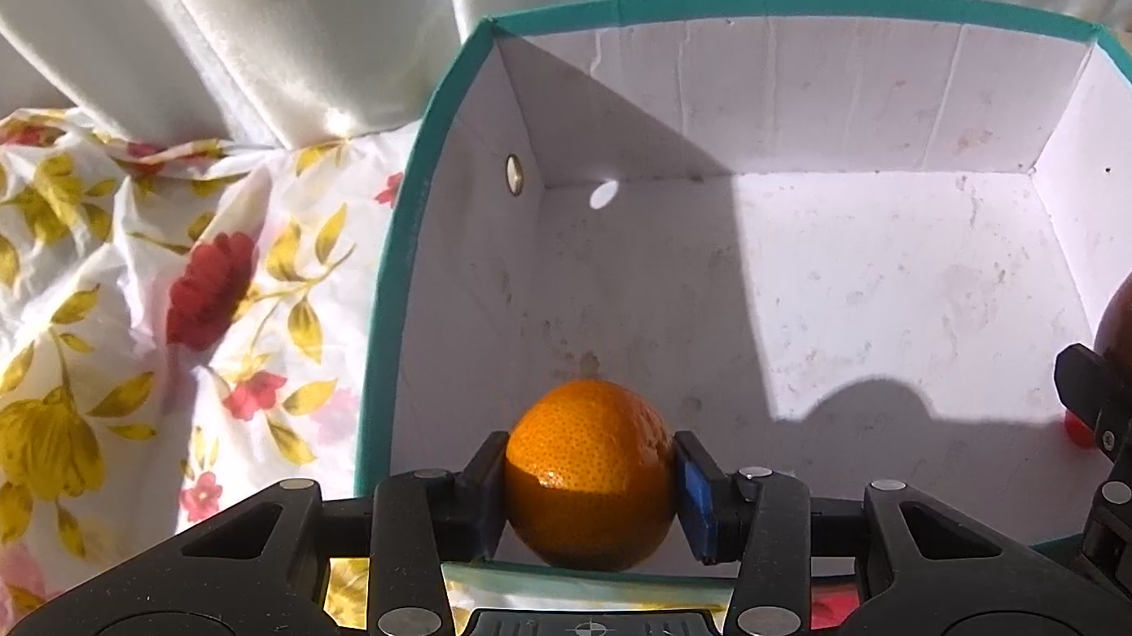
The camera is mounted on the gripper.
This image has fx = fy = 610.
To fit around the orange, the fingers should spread 0.035 meters.
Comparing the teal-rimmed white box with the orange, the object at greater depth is the teal-rimmed white box.
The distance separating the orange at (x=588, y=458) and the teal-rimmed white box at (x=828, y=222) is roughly 0.210 meters.
